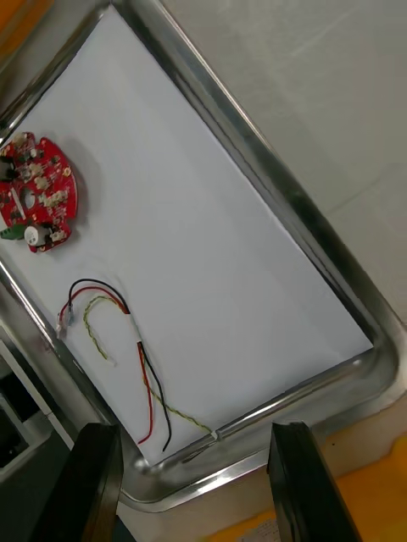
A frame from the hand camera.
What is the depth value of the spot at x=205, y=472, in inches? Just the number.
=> 9.8
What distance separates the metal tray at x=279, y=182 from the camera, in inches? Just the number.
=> 7.8
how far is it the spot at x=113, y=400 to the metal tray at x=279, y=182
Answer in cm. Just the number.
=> 22.9
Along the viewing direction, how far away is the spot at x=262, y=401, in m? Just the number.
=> 0.254
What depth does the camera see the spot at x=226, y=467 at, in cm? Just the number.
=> 24.0
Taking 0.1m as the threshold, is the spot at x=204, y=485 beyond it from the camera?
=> yes
